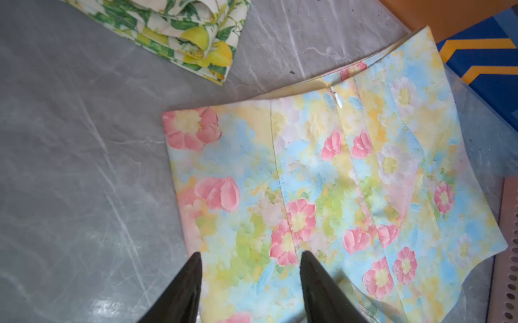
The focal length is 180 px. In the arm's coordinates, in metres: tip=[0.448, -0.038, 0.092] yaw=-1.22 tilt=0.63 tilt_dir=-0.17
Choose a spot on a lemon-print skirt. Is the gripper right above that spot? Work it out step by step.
Lemon-print skirt: pixel (179, 37)
Spot straight below the gripper: (224, 227)
Gap right in the picture ≈ -0.038 m
Gap up in the picture ≈ 0.137 m
Picture right, in the arm's axes = (cos(yaw), sin(yaw)) = (cos(-1.22), sin(-1.22)) = (0.344, -0.939)
Picture up, in the arm's axes = (-sin(yaw), cos(yaw)) = (0.939, 0.344)
Move = gap right × picture right + gap up × picture up = -0.038 × (0.344, -0.939) + 0.137 × (0.939, 0.344) = (0.116, 0.083) m
Goal = tip + move = (0.448, -0.038) + (0.116, 0.083) = (0.564, 0.045) m
Length of the move = √(0.116² + 0.083²) = 0.143 m
Lined up (within 0.02 m)? 0.143 ≥ 0.02, so no
